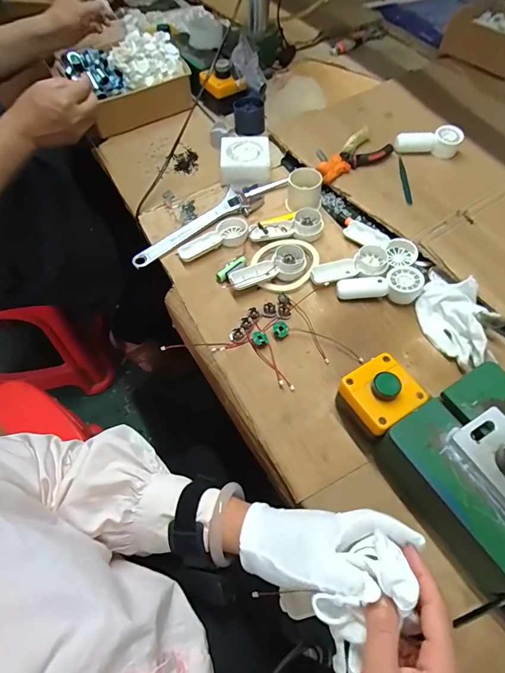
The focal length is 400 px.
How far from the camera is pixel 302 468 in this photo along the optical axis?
0.43m

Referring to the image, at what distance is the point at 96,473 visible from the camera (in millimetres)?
370

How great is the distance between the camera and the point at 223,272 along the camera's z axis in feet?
1.86

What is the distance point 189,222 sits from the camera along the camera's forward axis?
631mm

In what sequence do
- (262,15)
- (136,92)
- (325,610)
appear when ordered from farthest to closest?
1. (262,15)
2. (136,92)
3. (325,610)

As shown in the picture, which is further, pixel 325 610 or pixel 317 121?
pixel 317 121

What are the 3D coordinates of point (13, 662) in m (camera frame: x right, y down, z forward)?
(-0.126, 0.173, 0.213)

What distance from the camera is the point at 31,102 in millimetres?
599

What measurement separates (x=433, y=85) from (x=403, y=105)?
0.365 feet

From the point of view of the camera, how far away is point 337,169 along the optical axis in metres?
0.67

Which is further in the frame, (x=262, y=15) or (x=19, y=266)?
(x=262, y=15)

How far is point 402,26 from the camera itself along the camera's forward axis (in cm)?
101.6

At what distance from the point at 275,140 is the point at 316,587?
0.69 meters

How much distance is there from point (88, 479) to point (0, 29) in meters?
0.92

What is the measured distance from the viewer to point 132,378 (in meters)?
1.26

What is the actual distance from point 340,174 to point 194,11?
671 mm

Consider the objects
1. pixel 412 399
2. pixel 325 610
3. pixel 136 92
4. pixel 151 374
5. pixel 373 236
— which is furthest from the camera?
pixel 151 374

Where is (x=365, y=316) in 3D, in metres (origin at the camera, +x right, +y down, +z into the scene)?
(0.150, -0.027, 0.538)

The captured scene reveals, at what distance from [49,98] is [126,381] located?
826mm

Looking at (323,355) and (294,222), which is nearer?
(323,355)

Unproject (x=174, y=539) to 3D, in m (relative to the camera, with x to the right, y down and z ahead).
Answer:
(-0.070, 0.183, 0.363)

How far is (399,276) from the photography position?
542 millimetres

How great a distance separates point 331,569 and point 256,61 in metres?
0.85
